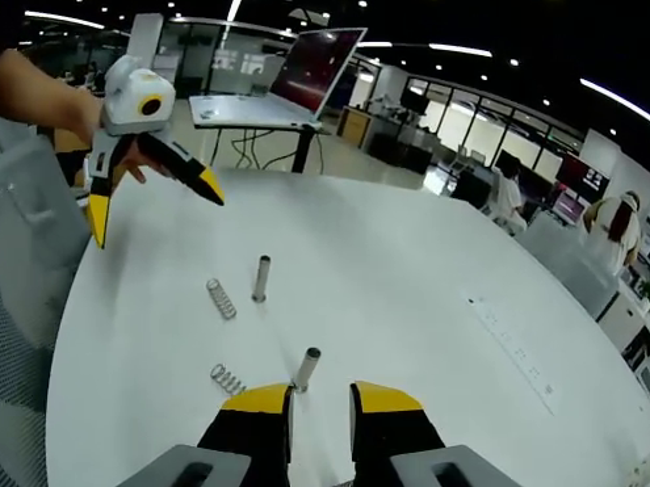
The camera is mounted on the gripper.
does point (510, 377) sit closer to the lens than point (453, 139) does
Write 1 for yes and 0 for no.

1

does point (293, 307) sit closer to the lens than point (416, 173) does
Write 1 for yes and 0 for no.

1

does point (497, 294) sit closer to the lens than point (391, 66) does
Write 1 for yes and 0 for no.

1

